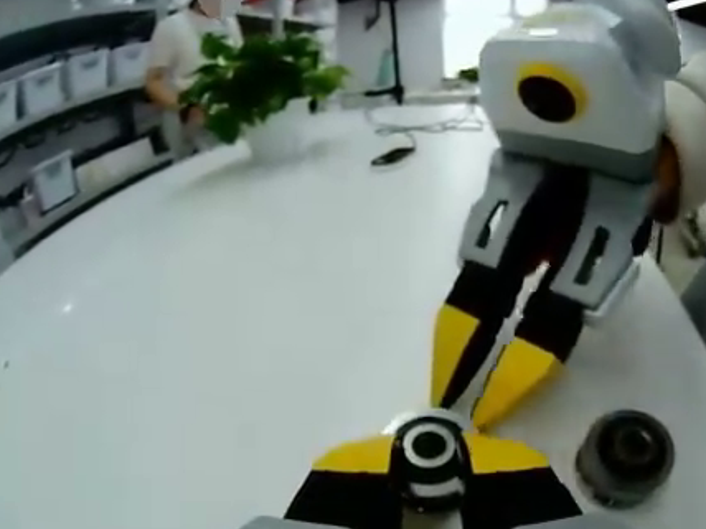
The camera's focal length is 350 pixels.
Depth of the surface at (609, 287) from the viewer?
10.5 centimetres
Of the potted plant located at (261, 86) and the wheel located at (431, 449), which sits deeper in the scene?
the potted plant
how far the surface at (518, 86) from the wheel located at (431, 449)
14.1 centimetres
Need depth of the surface at (594, 183) from the camera.
12.1 centimetres
Estimate depth: the surface at (317, 170).
58.4 centimetres
